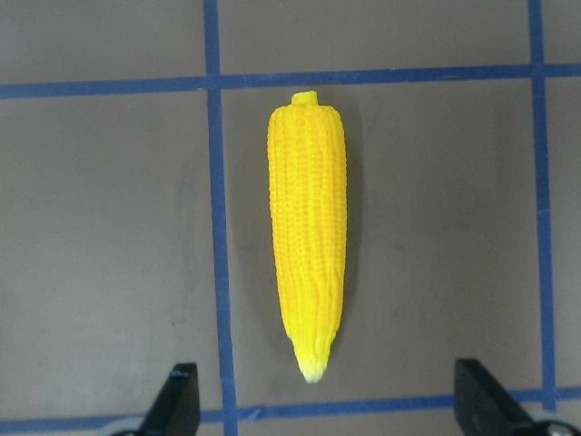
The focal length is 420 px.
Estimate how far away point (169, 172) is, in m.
0.299
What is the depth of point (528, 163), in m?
0.306
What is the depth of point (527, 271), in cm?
30.8
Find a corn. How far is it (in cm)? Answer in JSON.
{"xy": [307, 163], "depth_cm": 25.8}
